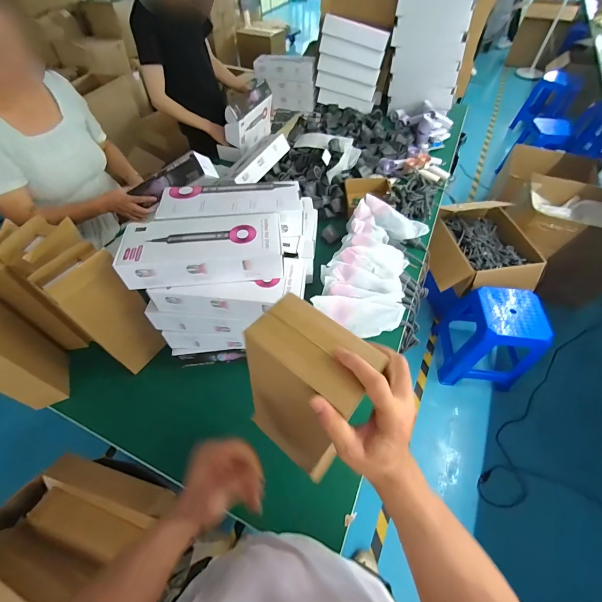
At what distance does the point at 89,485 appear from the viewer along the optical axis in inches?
43.08

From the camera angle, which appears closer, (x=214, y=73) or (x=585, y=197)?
(x=214, y=73)

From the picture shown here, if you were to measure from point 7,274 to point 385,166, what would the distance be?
4.943 ft

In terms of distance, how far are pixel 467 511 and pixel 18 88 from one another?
2219 millimetres

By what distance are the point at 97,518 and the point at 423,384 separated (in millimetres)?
1541

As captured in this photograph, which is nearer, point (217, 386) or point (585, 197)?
point (217, 386)

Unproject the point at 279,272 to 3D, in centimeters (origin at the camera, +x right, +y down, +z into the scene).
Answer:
(-5.2, -6.6, 70.5)

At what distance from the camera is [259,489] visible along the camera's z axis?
0.402m

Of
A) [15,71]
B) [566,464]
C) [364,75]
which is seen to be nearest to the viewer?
[15,71]

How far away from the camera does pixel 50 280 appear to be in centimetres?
65.8

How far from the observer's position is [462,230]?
1.774m

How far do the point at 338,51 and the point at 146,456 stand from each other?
7.271 feet

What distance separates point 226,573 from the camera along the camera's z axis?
375 millimetres

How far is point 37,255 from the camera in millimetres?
693

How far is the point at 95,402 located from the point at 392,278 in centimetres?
102.9

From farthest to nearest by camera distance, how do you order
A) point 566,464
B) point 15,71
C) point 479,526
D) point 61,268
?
point 566,464 → point 479,526 → point 15,71 → point 61,268

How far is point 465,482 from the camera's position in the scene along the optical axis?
4.678 ft

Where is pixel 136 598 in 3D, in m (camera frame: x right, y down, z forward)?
(-0.185, 0.333, 0.340)

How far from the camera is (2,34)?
0.740 meters

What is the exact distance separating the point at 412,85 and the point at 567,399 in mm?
1908

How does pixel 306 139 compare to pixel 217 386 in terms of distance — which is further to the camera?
pixel 306 139

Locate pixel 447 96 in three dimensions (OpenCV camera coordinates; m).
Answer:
(0.824, -1.159, 1.716)

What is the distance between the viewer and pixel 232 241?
668 millimetres
